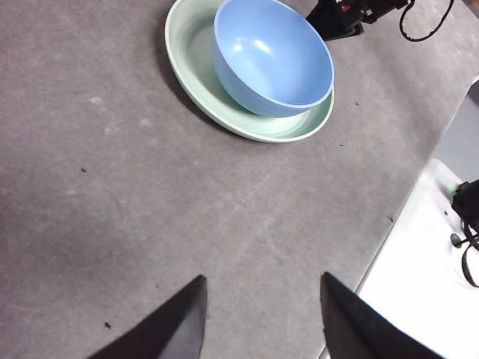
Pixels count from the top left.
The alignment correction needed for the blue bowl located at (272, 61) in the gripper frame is 1 centimeter right and 6 centimeters up.
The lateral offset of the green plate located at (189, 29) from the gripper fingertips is 8 centimeters left.
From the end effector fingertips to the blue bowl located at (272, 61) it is 37 centimeters.
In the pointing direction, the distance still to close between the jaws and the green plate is 34 centimeters.
